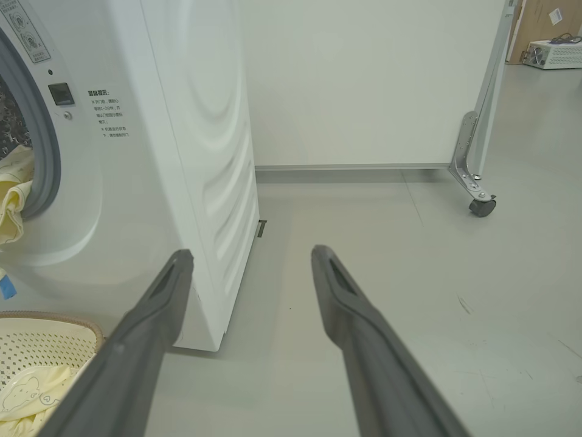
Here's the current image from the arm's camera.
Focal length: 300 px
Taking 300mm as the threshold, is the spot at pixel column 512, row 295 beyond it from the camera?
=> Yes.
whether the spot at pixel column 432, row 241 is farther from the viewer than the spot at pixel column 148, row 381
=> Yes.
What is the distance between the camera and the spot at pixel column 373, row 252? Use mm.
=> 777mm.
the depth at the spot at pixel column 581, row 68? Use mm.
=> 2300mm.
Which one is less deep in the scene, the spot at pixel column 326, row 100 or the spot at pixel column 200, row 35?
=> The spot at pixel column 200, row 35.
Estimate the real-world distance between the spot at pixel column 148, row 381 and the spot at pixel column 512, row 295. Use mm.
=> 773mm.
